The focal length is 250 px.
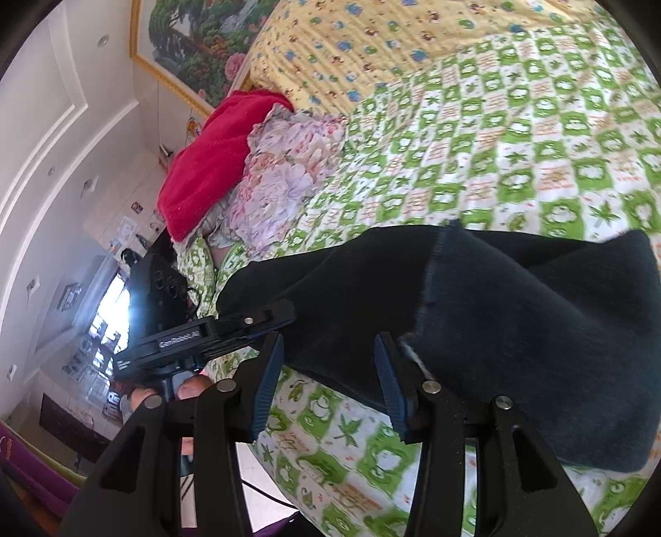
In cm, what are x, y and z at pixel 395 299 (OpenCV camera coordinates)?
(4.8, 1.9, 17.7)

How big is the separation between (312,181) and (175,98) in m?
1.52

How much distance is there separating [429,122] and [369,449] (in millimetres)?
423

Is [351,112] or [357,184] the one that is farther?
[351,112]

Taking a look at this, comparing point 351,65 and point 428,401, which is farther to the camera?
point 351,65

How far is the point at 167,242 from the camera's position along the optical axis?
228.9 centimetres

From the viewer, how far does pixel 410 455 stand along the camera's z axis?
0.12 meters

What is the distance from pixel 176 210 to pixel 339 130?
441mm

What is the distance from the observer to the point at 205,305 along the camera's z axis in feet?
2.00

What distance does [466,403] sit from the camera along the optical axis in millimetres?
68

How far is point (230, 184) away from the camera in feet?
1.95

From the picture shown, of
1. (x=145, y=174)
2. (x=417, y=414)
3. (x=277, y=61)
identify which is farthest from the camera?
(x=145, y=174)

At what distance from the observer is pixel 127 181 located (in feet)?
6.78

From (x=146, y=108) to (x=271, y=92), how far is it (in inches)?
71.97

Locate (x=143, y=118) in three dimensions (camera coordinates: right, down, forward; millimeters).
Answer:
(-1708, -1430, 1550)

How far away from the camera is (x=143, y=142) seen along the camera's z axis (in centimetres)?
195.2

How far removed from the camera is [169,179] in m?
0.62

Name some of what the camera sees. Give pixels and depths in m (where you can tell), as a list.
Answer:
- frayed hem [431, 290]: 0.110 m
- yellow printed quilt [371, 45]
- pants [516, 331]
- red cloth [207, 165]: 0.560 m
- floral cloth [286, 177]: 0.553 m
